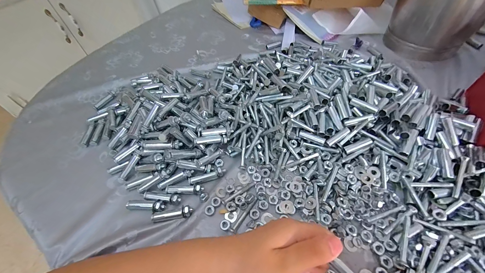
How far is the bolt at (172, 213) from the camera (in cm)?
27.8
